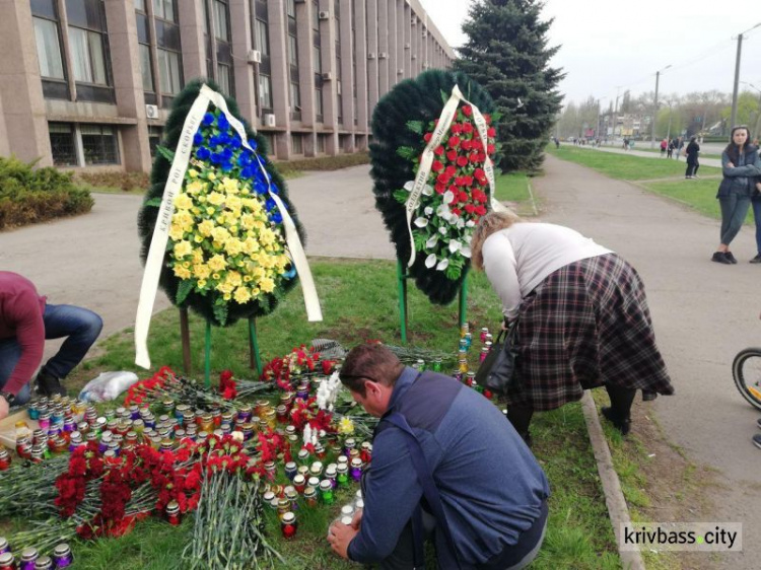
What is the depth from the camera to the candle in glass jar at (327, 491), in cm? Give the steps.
Edge pixels: (326, 478), (327, 504)
True size parallel to the image plane ≈ 13.6 cm
Apparent size = √((327 - 326)² + (504 - 478)²) = 26 px
Focal length ≈ 550 px
Depth = focal length × true size / apparent size = 550 × 13.6 / 26 = 287.7 cm
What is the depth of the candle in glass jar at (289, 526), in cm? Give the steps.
Edge pixels: (289, 510), (289, 539)
True size parallel to the image plane ≈ 13.8 cm
Apparent size = 539 - 510 = 29 px
Depth = focal length × true size / apparent size = 550 × 13.8 / 29 = 261.7 cm
